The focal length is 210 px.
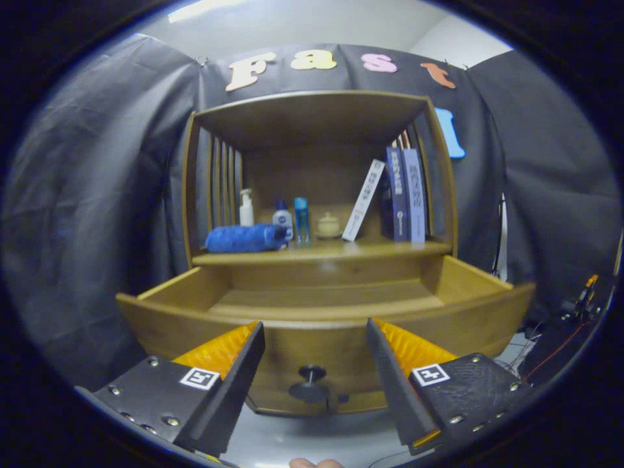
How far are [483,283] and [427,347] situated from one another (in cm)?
22.5

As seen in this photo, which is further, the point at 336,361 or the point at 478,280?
the point at 478,280

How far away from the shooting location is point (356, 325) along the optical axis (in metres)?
0.150

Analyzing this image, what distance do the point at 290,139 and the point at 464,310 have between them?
0.668 m

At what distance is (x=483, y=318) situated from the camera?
0.460 ft

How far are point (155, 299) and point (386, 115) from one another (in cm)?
65.1

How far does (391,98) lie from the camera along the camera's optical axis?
351 millimetres

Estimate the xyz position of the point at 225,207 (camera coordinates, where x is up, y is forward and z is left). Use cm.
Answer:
(9.5, 61.4, 26.6)

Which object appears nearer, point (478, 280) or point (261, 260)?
point (478, 280)

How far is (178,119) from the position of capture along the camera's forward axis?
27.19 inches

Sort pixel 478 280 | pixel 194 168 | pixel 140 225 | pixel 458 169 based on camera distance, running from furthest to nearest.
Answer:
pixel 458 169 → pixel 140 225 → pixel 194 168 → pixel 478 280

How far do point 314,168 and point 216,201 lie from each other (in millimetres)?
356

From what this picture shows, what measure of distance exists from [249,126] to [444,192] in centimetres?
50.3

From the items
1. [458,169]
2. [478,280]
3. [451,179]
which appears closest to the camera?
[478,280]

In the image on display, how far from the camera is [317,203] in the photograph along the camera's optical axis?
28.50 inches

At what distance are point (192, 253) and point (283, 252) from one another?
20.2 centimetres

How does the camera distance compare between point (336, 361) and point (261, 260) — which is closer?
point (336, 361)

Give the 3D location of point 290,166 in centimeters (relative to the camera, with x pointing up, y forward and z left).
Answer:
(27.6, 71.7, 7.5)

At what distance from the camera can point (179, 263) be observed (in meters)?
0.741

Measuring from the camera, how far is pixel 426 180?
44.4 centimetres

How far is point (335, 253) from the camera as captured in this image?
40.8 centimetres

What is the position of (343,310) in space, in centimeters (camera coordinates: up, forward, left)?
(-16.0, 36.5, -5.8)

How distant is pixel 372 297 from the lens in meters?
0.407
